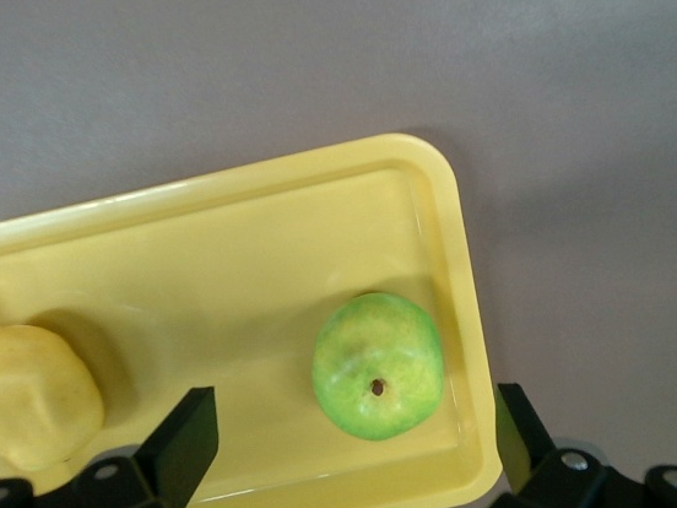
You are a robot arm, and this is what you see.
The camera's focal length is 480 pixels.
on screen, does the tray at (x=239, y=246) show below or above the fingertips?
In the 2D image, the tray at (x=239, y=246) is above the fingertips.
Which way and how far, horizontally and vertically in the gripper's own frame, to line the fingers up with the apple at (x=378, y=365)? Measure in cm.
Go 0.6 cm right and 2.7 cm down.
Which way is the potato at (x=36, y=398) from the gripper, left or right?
Should be left.
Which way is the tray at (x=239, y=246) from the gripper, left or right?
Should be left.
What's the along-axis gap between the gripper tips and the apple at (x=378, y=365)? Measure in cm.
Around 8.7 cm forward.
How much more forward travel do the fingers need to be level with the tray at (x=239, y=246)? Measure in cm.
That'd be 14.3 cm.
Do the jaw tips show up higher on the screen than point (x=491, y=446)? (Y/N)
Y.
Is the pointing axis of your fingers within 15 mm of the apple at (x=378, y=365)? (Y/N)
N
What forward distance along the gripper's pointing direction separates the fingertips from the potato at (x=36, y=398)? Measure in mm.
102 mm more.
